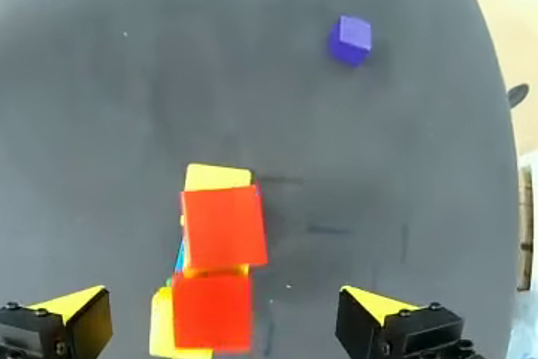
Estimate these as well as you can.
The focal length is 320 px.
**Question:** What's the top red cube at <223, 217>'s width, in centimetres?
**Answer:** roughly 2.9 centimetres

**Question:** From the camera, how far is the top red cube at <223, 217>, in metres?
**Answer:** roughly 0.117 metres

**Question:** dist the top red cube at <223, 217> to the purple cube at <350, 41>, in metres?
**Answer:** roughly 0.204 metres

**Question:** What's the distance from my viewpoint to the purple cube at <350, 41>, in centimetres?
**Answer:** roughly 23.6 centimetres

